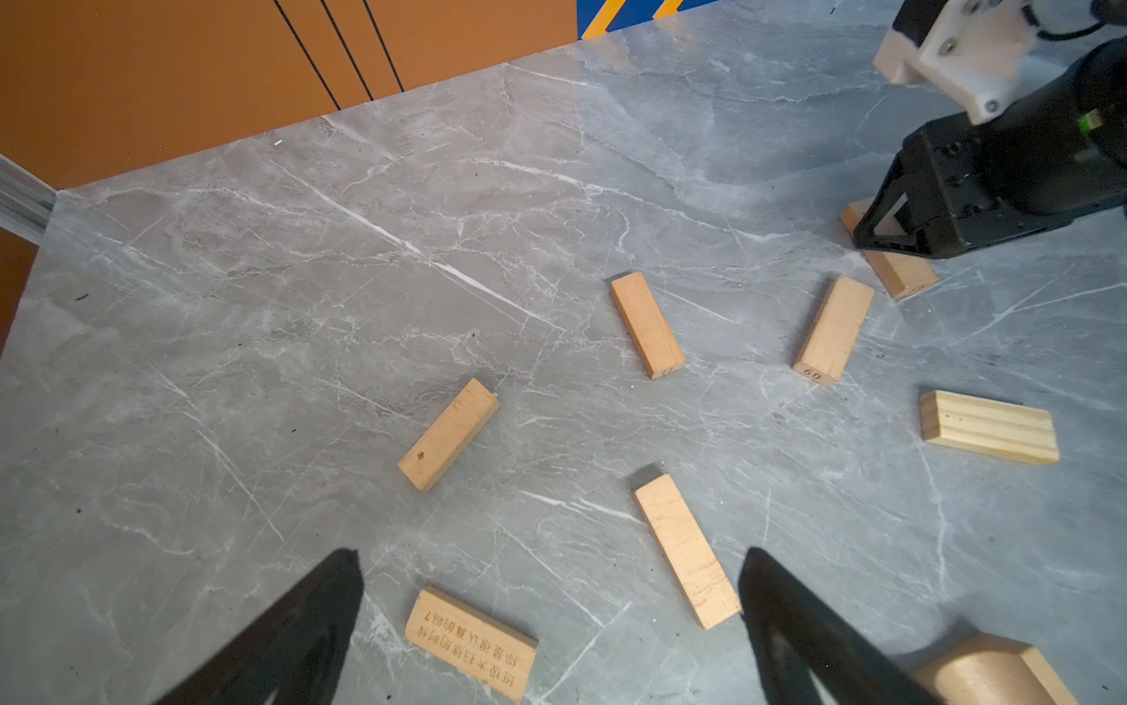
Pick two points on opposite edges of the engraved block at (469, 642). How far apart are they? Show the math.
Physical span ≈ 7.5 cm
Edge pixels: (411, 611), (529, 674)
Span in pixels = √((529 − 411)² + (674 − 611)²) = 134 px
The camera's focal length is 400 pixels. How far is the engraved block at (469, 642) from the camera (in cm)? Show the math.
Distance from the camera = focal length × physical span ÷ span in pixels = 400 × 7.5 ÷ 134 = 22.4 cm
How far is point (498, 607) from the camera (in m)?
0.241
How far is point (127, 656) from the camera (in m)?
0.253
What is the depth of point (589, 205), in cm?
35.2
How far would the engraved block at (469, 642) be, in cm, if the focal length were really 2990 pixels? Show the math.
Distance from the camera = focal length × physical span ÷ span in pixels = 2990 × 7.5 ÷ 134 = 167.4 cm
